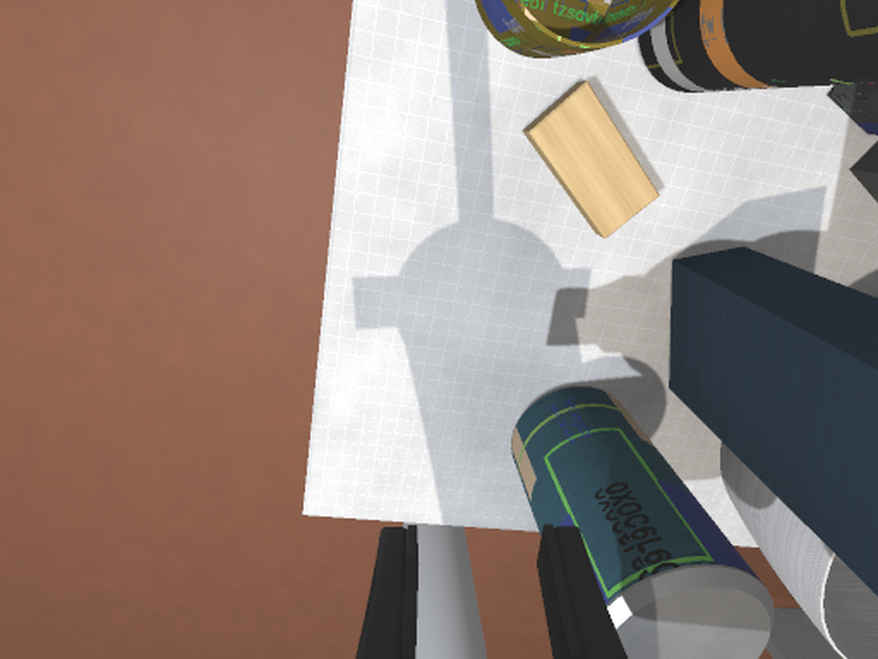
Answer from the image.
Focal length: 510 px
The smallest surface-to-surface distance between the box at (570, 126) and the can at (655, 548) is 0.079 m.
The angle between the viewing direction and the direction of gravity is 24 deg.
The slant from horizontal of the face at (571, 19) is 0 deg.
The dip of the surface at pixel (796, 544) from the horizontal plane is 88 deg.
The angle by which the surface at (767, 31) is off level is 90 deg.
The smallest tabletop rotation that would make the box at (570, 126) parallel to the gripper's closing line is 50 deg.
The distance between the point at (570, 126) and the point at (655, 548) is 0.159 m.
